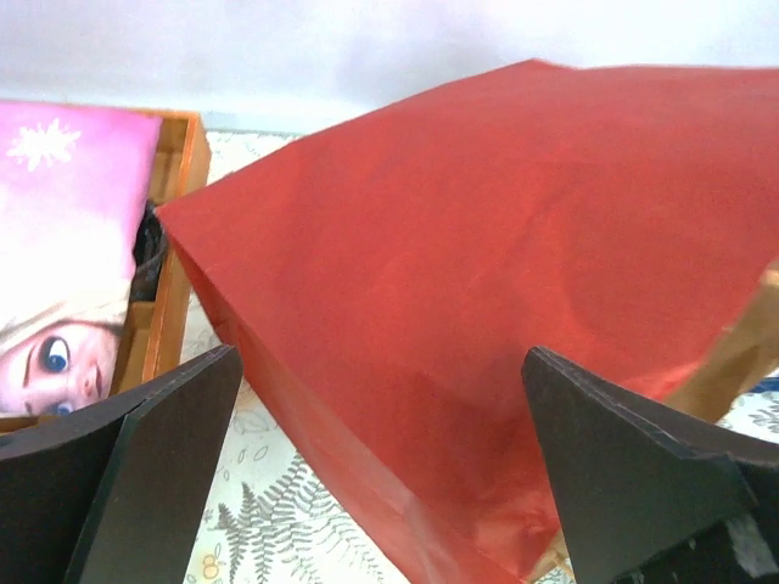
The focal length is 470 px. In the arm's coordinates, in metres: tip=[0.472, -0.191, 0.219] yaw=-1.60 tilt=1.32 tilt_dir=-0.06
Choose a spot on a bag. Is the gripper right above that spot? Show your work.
Bag: pixel (579, 213)
Spot straight below the gripper: (371, 380)
Gap right in the image: about 0.073 m
Gap up in the image: about 0.058 m
Image right, in the arm's axes = (cos(yaw), sin(yaw)) = (cos(-1.60), sin(-1.60)) = (-0.029, -1.000)
Image up, in the arm's axes = (-sin(yaw), cos(yaw)) = (1.000, -0.029)
Move = gap right * image right + gap up * image up = 0.073 * (-0.029, -1.000) + 0.058 * (1.000, -0.029) = (0.056, -0.075) m
Goal = tip + move = (0.472, -0.191) + (0.056, -0.075) = (0.528, -0.266) m
Distance to move = sqrt(0.056^2 + (-0.075)^2) = 0.094 m
Lined up (within 0.02 m)? 0.094 >= 0.02, so no
